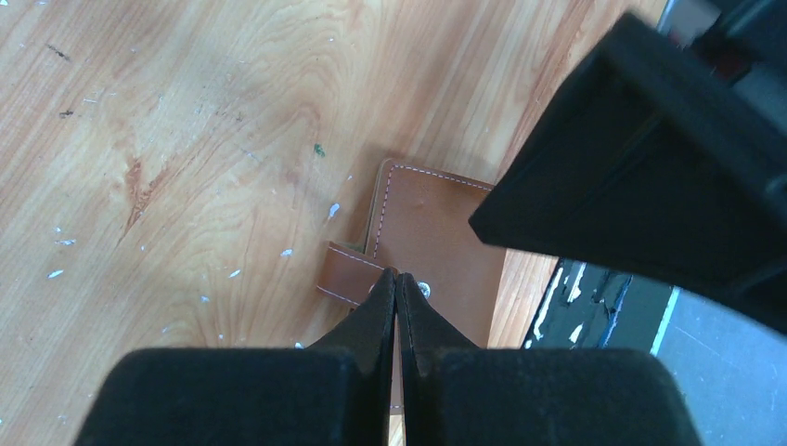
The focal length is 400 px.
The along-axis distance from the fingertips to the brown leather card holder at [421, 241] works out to three centimetres.
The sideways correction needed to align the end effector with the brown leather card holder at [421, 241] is one centimetre right.
